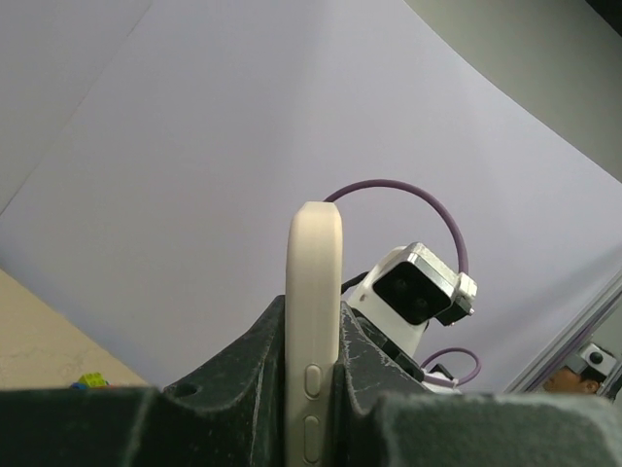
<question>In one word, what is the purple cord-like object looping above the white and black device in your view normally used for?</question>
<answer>Wiring</answer>
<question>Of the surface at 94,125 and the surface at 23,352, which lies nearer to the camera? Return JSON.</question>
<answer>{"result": "surface at 23,352"}</answer>
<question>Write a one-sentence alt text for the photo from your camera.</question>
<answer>A tilted view past a cream-coloured finger and black gripper parts shows a white device with a dark front and a purple cable against a pale wall.</answer>
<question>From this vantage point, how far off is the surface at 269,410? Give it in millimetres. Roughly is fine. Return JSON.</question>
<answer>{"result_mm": 87}</answer>
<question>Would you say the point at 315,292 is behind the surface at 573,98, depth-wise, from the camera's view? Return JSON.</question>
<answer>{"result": false}</answer>
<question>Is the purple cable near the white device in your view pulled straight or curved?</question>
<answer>The purple cable is curved in a loop.</answer>
